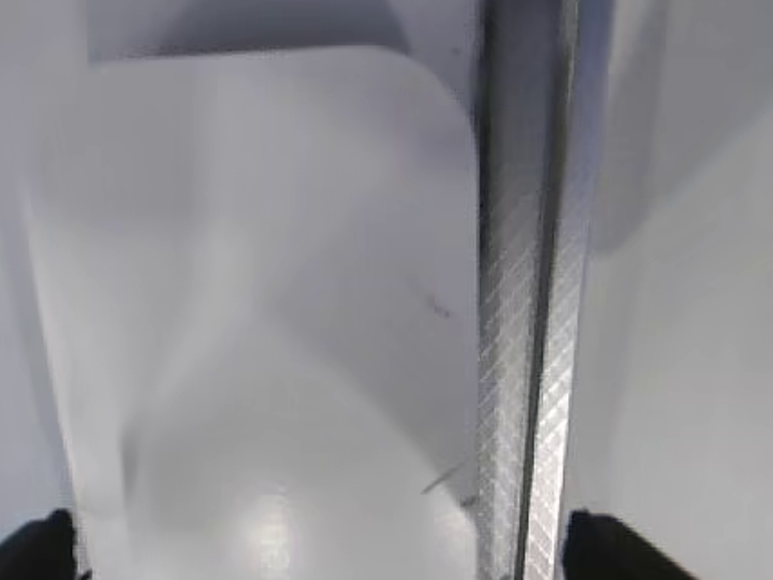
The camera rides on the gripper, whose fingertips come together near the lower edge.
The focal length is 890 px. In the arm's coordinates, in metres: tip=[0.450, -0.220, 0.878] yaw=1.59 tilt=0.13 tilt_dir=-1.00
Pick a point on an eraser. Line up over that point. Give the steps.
Eraser: pixel (276, 425)
Going straight down, the gripper lands at: (321, 519)
Gap right in the image ≈ -0.007 m
Gap up in the image ≈ 0.014 m
Image right, in the arm's axes = (cos(yaw), sin(yaw)) = (cos(1.59), sin(1.59)) = (-0.019, 1.000)
Image up, in the arm's axes = (-sin(yaw), cos(yaw)) = (-1.000, -0.019)
Move = gap right × image right + gap up × image up = -0.007 × (-0.019, 1.000) + 0.014 × (-1.000, -0.019) = (-0.014, -0.007) m
New position = tip + move = (0.450, -0.220) + (-0.014, -0.007) = (0.436, -0.227) m
Length of the move = √((-0.014)² + (-0.007)²) = 0.016 m
Already lined up (within 0.02 m)? 0.016 < 0.02, so yes
